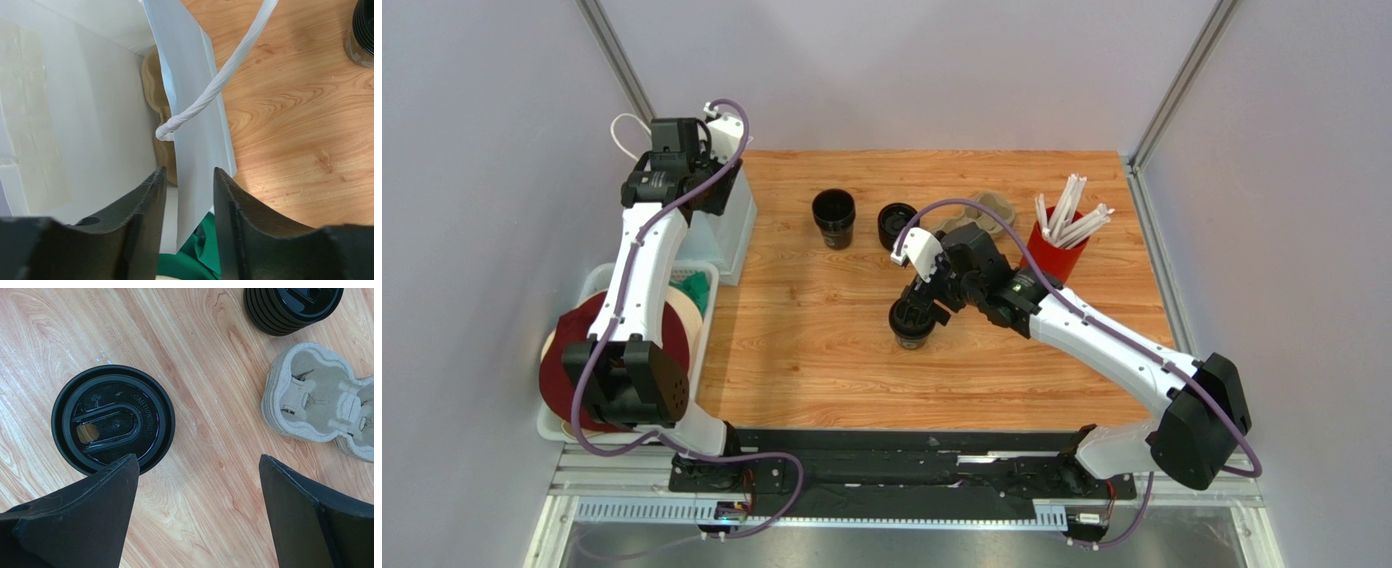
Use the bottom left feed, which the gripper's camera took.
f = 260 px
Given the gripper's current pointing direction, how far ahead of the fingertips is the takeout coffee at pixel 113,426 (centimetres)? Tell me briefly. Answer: About 3.9cm, forward only.
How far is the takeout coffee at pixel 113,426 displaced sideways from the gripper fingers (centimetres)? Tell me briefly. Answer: Approximately 6.2cm left.
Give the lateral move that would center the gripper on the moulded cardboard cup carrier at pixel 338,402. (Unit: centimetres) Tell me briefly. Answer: It comes to 16.5cm right.
